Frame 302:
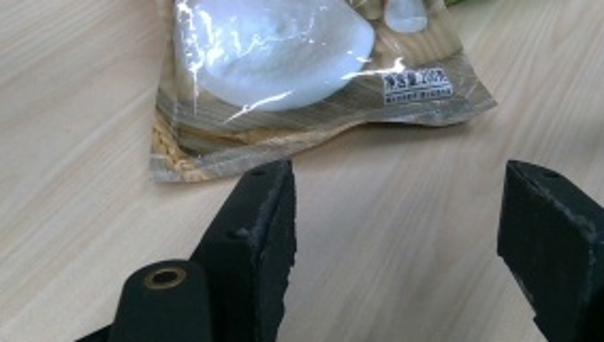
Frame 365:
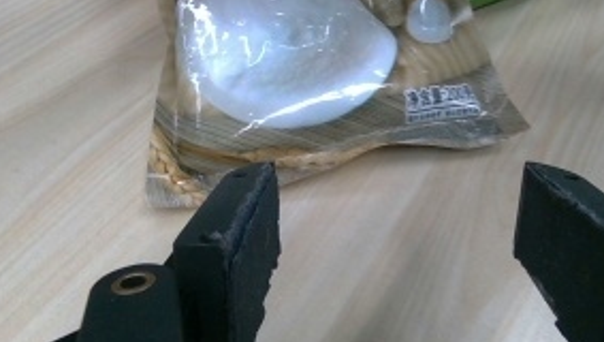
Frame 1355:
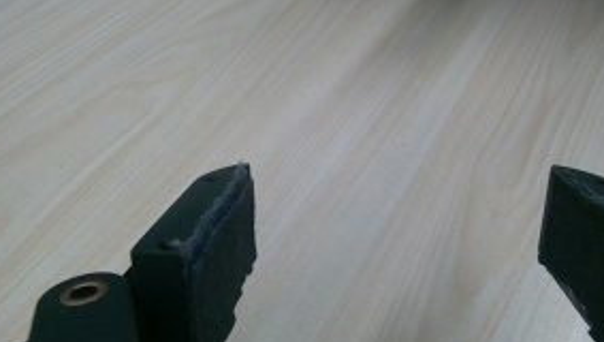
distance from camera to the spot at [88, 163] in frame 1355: 0.211 m
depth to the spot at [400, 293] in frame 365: 0.158 m
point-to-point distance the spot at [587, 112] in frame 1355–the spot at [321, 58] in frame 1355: 0.132 m
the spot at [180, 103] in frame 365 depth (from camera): 0.182 m
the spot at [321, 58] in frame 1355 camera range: 0.239 m
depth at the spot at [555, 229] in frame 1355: 0.092 m
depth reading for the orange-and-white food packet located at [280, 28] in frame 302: 0.209 m
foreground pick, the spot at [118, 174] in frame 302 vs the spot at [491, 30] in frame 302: the spot at [118, 174] in frame 302
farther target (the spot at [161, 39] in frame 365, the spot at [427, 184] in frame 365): the spot at [161, 39] in frame 365
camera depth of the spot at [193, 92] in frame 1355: 0.232 m
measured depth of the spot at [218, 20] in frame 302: 0.209 m
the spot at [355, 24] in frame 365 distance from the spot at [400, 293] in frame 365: 0.110 m
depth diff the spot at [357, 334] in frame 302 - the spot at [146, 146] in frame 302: -0.055 m
